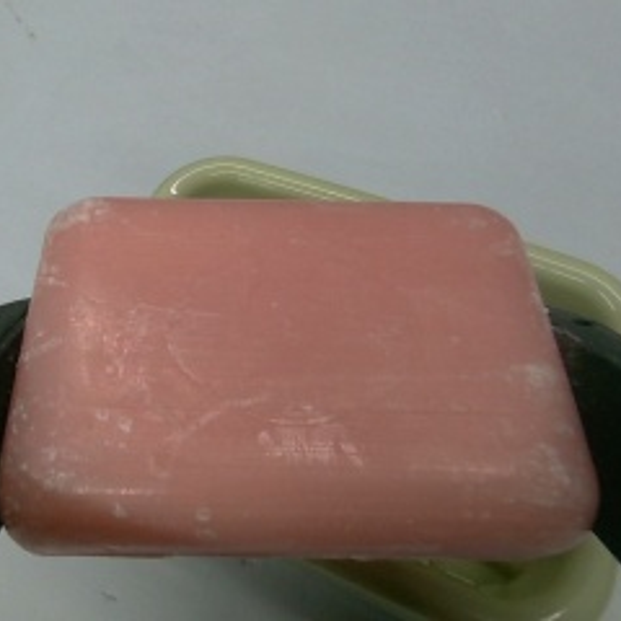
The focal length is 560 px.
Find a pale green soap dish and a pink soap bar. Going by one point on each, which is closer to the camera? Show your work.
Pale green soap dish: pixel (555, 588), depth ≈ 10.7 cm
Pink soap bar: pixel (293, 397), depth ≈ 6.9 cm
Comparison: 6.9 < 10.7
Closer to the camera: pink soap bar
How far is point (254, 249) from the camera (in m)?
0.080
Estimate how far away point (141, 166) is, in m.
0.196
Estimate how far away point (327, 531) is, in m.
0.063
